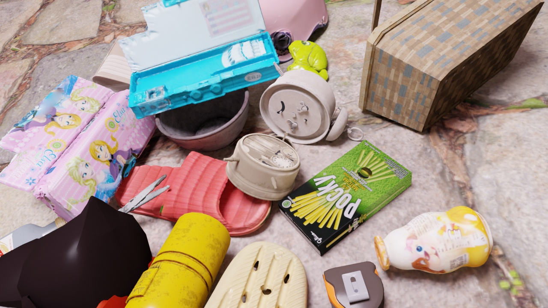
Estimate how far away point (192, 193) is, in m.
0.504
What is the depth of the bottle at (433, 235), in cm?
40.4
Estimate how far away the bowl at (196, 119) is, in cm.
60.8
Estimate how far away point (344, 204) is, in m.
0.476
